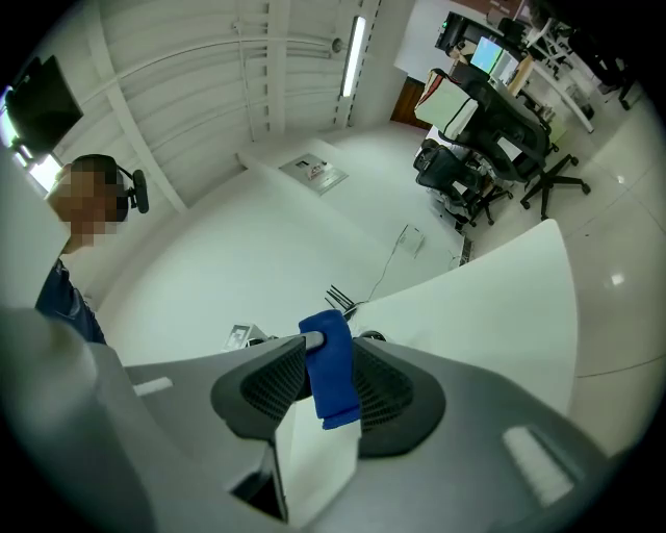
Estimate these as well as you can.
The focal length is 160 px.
the blue strip near <333, 385> to the point at <364, 121> straight line: 3.95 m
the blue strip near <333, 385> depth from viewpoint: 0.16 m
distance from camera to the point at <240, 149>: 1.54 m
nearest to cam (the point at <364, 121>|the point at <285, 236>): the point at <285, 236>
the point at <216, 131> z distance from camera: 1.19 m
estimated depth of the point at <195, 274>: 1.11 m
